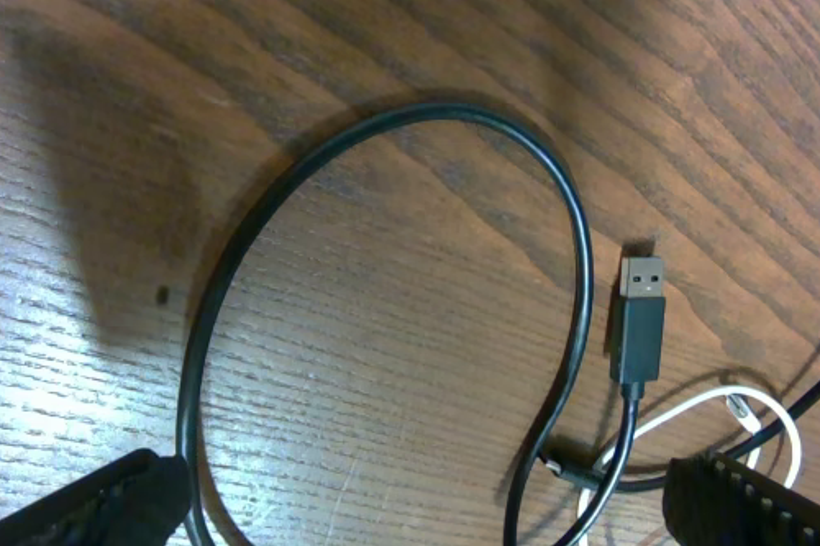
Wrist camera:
> Is the black USB plug located at x=638, y=312 left or right of the robot hand?
right
> How far ahead along the tool axis is the black USB plug located at x=638, y=312 from the TCP?
7.5 cm
